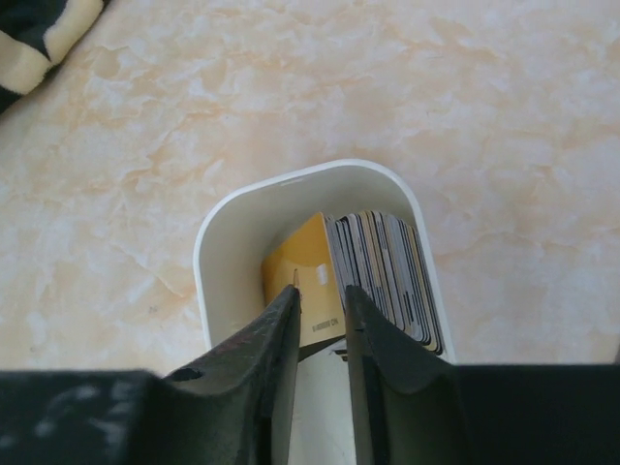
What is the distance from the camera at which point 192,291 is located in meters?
0.281

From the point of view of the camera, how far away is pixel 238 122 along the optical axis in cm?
29.5

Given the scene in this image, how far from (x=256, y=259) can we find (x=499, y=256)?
13.7 cm

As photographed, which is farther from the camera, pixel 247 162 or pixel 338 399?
pixel 247 162

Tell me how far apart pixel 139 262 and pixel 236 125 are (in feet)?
0.380

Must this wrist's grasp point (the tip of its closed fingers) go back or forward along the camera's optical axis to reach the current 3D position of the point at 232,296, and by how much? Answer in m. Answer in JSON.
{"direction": "forward", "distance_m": 0.061}

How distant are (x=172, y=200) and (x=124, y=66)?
0.124 m

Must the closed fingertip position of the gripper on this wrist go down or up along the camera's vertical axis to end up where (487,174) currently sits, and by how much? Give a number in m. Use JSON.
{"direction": "up", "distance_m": 0.055}

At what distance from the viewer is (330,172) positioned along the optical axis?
185mm

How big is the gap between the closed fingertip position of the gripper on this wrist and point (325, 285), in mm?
36

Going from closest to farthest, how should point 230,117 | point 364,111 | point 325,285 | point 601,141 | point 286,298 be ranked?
point 286,298
point 325,285
point 601,141
point 364,111
point 230,117

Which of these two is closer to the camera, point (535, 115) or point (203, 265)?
point (203, 265)

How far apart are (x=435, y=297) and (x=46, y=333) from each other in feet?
0.928

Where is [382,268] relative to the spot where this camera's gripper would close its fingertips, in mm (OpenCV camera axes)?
(26, -6, 30)

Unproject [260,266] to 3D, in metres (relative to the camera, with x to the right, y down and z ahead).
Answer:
(-0.028, 0.020, 0.242)

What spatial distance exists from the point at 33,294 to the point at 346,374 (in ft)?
0.789

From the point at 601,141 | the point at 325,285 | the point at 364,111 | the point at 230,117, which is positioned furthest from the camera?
the point at 230,117

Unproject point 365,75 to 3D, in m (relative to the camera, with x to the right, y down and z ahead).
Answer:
(0.037, -0.104, 0.274)

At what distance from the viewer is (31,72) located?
336mm

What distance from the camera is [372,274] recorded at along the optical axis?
0.180m

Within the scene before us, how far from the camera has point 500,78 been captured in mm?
248

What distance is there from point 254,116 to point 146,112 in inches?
3.48

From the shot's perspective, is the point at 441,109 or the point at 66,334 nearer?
the point at 441,109

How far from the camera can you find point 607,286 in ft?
0.690

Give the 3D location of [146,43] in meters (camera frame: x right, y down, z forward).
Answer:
(-0.127, -0.148, 0.333)

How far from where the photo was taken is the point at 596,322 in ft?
0.686

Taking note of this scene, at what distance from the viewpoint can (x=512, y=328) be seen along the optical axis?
22.0cm
